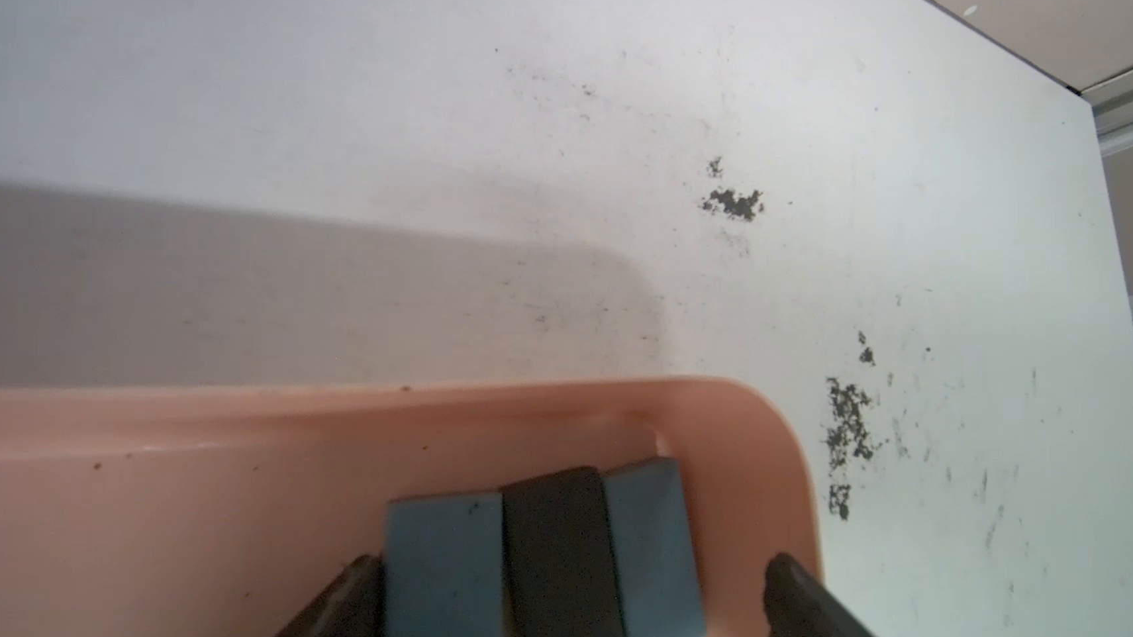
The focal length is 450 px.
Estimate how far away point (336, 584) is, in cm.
8.2
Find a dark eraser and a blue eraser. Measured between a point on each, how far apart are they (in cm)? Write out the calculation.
Dark eraser: at (563, 592), depth ≈ 10.4 cm
Blue eraser: at (444, 545), depth ≈ 9.4 cm
Offset across the image ≈ 2.9 cm
Depth offset = 10.4 - 9.4 = 1.0 cm
Straight-line distance = sqrt(offset across the image^2 + depth offset^2) = sqrt(2.9^2 + 1.0^2) = 3.1 cm
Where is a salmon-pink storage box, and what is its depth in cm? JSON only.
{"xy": [153, 520], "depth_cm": 8.3}
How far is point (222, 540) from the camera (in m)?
0.087
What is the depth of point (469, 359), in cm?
11.5
